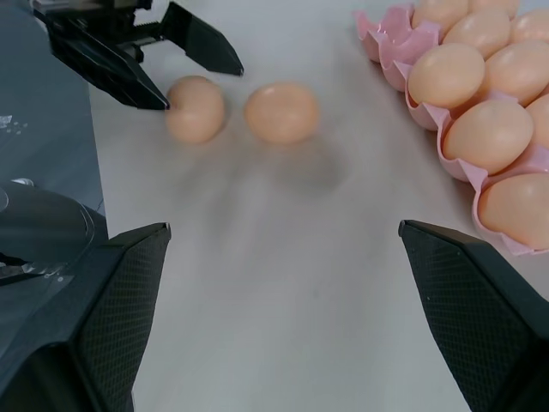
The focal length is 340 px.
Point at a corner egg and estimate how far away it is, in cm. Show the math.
Location: (447, 76)
Endpoints: (441, 106), (452, 43)
Apparent span = sqrt((452 - 441)**2 + (106 - 43)**2) = 64 px
Actual span ~ 4.2 cm
Distance = focal length * actual span / apparent span = 340 * 4.2 / 64 = 22.3 cm
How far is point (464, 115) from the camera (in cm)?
20.5
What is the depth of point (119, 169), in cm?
23.0
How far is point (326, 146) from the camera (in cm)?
24.5
